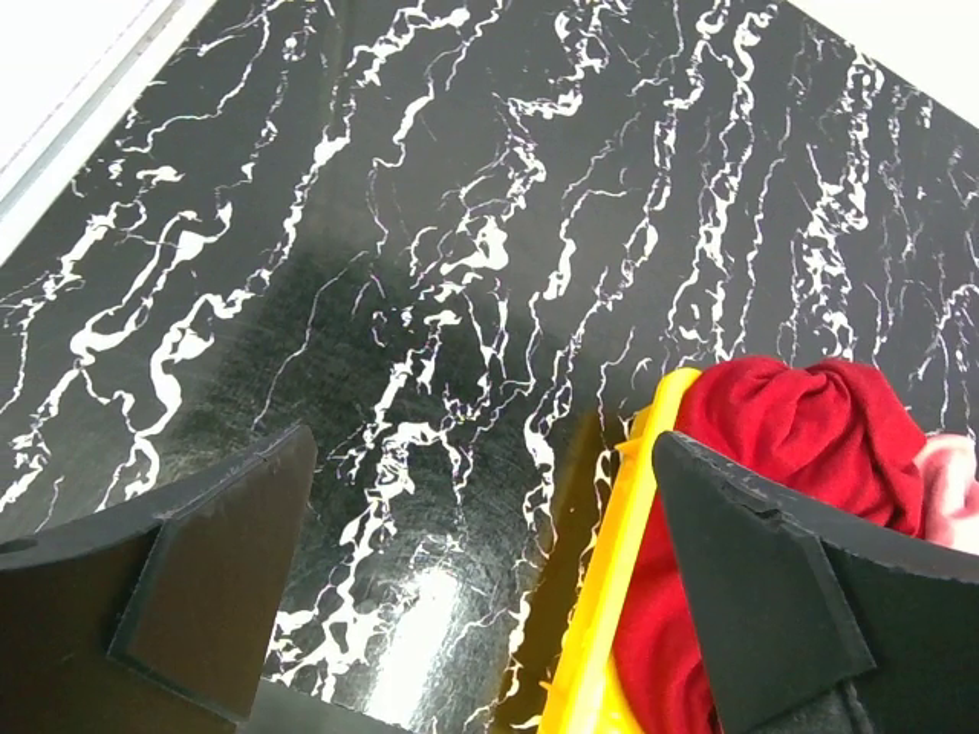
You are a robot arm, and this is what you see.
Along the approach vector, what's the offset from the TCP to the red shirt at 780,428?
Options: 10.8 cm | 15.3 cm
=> 10.8 cm
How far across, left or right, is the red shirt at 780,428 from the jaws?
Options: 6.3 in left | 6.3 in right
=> 6.3 in right
